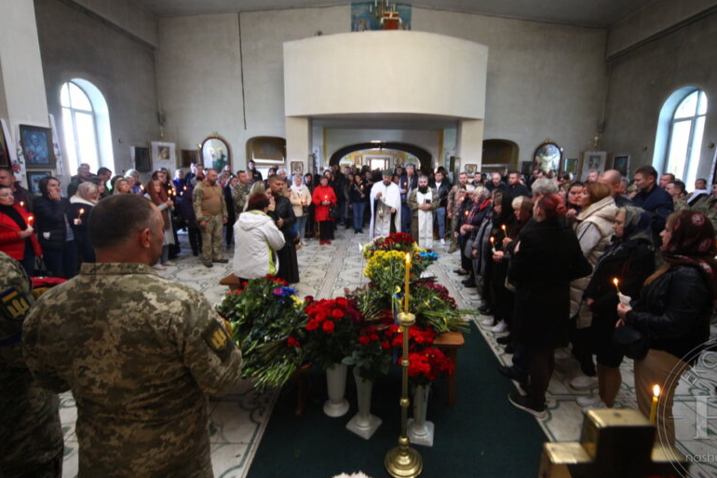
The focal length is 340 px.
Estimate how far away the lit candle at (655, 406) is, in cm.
81.5
